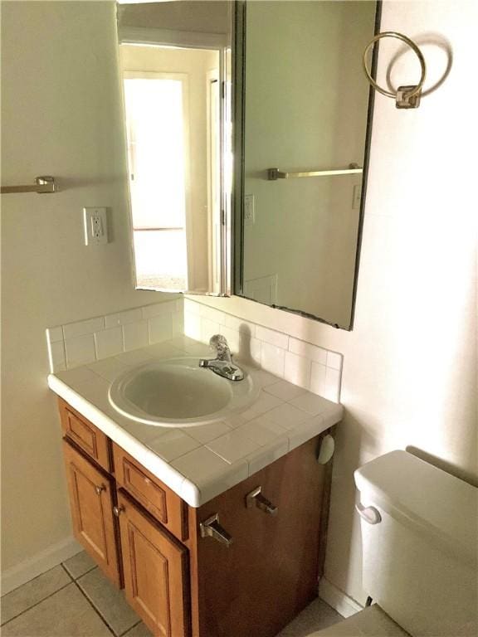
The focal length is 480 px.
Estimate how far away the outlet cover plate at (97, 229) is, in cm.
154.8
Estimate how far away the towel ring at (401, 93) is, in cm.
101.5
